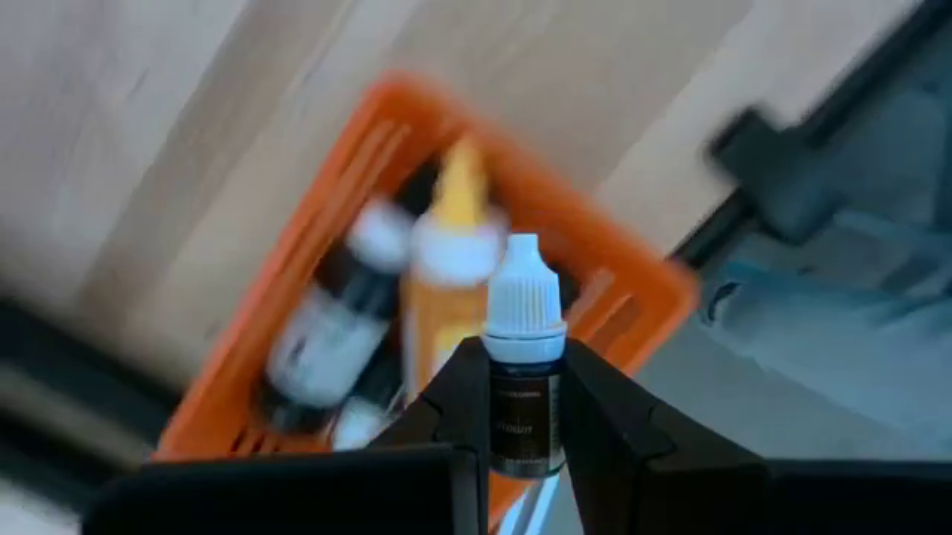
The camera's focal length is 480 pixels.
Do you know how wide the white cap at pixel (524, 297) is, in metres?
0.014
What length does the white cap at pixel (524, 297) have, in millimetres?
25
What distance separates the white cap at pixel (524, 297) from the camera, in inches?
3.6
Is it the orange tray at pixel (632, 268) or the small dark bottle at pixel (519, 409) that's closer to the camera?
small dark bottle
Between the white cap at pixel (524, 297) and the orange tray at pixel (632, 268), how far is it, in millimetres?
73
